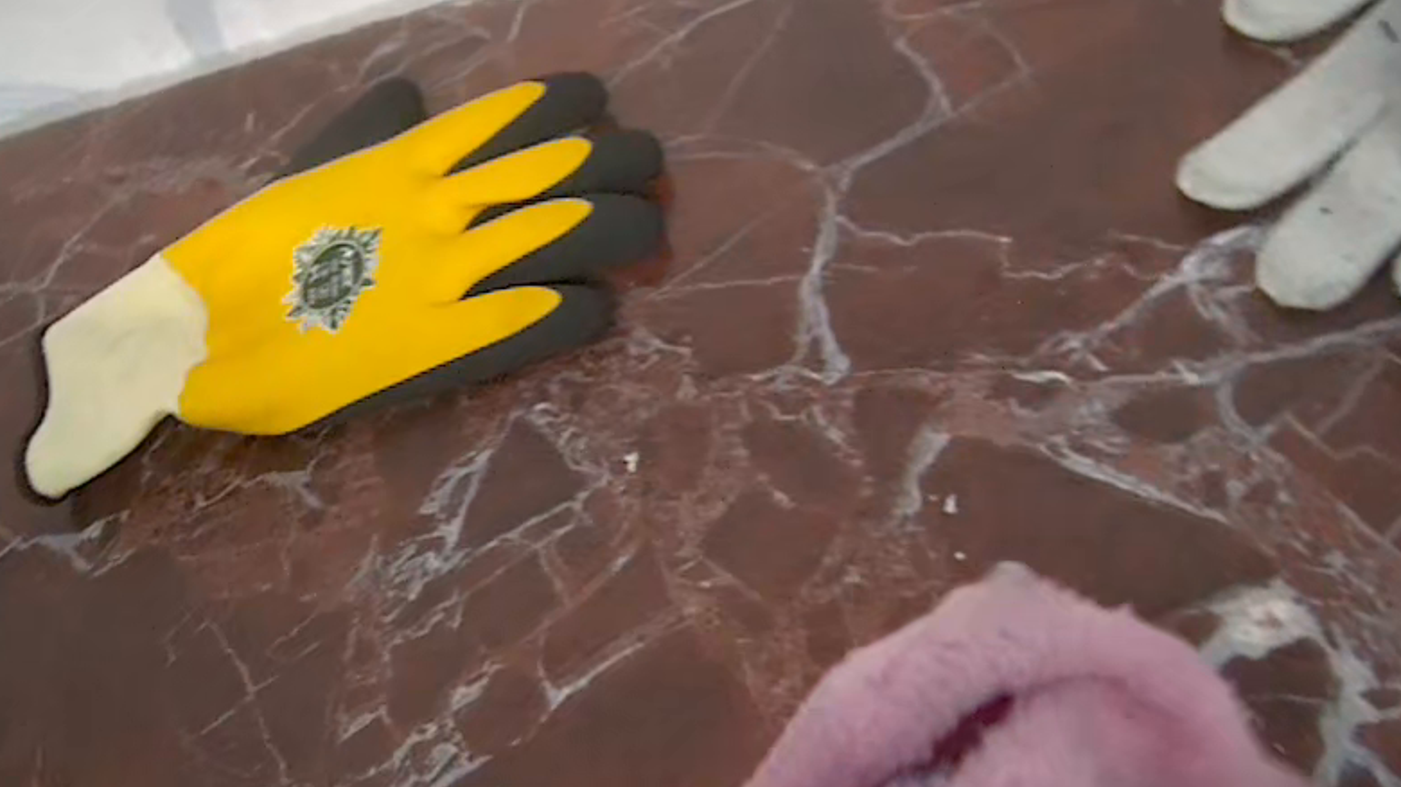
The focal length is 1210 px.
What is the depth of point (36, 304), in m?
0.502
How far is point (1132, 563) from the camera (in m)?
0.335
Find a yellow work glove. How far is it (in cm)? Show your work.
Location: (412, 263)
Opposite edges: (42, 337), (657, 171)
Size in the image = sqrt((657 - 42)**2 + (337 - 171)**2) = 637 px
Real size ~ 23.9 cm
Depth = focal length * real size / size in the image = 1210 * 23.9 / 637 = 45.4 cm
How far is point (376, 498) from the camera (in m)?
0.409
